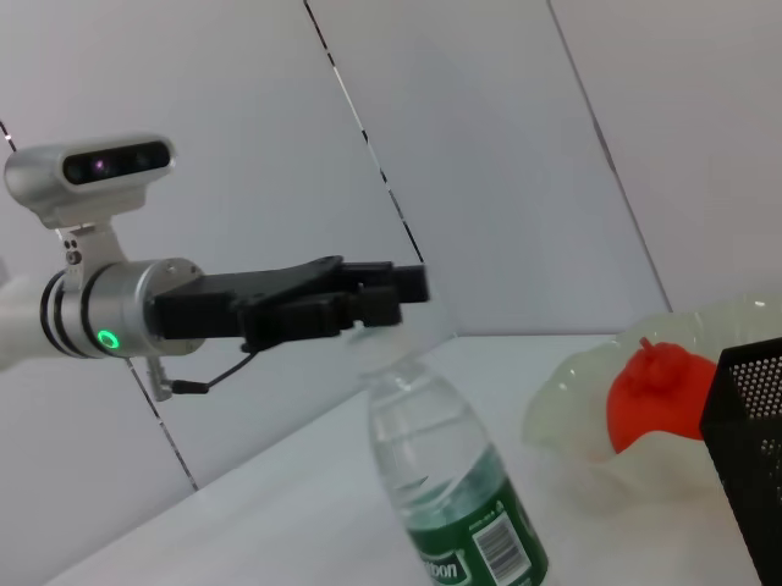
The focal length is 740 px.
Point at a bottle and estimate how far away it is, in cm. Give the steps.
Pixel: (456, 490)
Endpoints: (387, 493), (492, 444)
Span in the image = √((492 − 387)² + (493 − 444)²) = 116 px
Real span ≈ 5.8 cm
Depth = focal length × real span ÷ span in the image = 740 × 5.8 ÷ 116 = 37.0 cm
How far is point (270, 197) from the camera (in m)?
0.945
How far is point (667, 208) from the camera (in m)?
0.637
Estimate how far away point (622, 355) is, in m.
0.566
